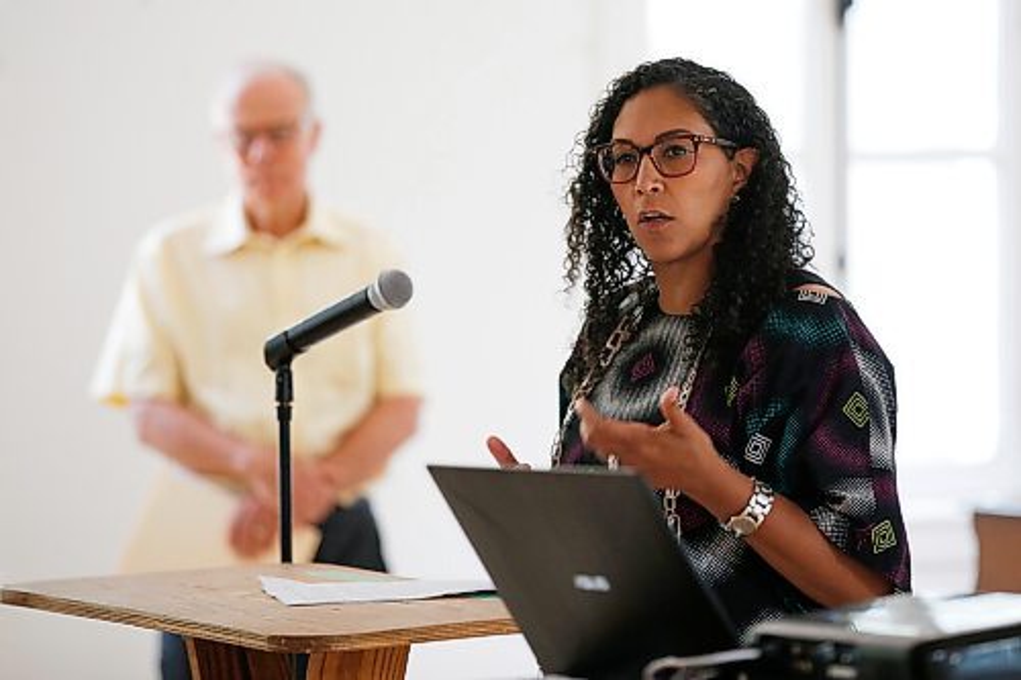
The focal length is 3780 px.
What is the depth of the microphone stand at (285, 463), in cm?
583.2
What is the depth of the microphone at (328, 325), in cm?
557.0
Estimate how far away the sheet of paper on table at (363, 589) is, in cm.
497.1
